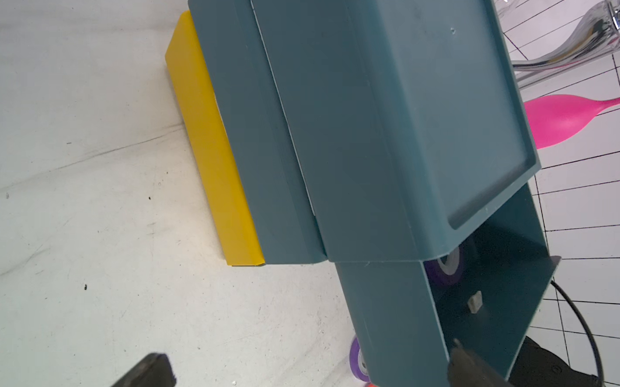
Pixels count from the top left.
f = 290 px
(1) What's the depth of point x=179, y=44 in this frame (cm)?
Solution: Somewhere near 24.4 cm.
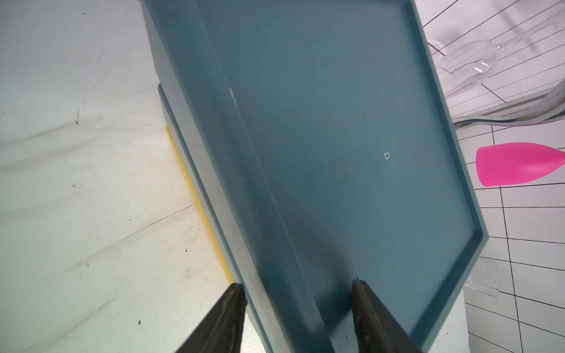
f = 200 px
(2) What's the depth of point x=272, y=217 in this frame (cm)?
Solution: Somewhere near 7.3 cm.
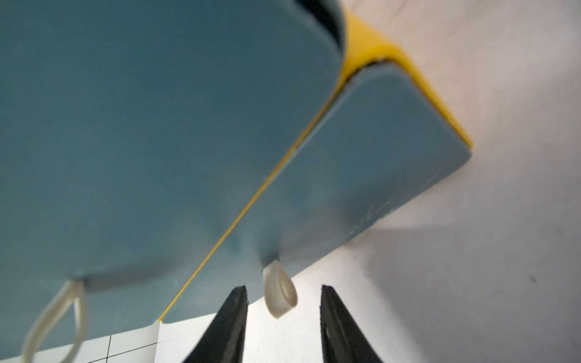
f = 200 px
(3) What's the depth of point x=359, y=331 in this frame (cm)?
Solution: Somewhere near 6.8 cm.
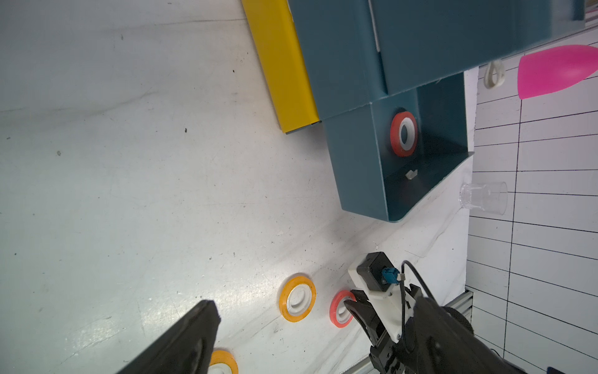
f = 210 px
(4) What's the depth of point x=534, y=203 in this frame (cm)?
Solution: Somewhere near 58.3 cm.
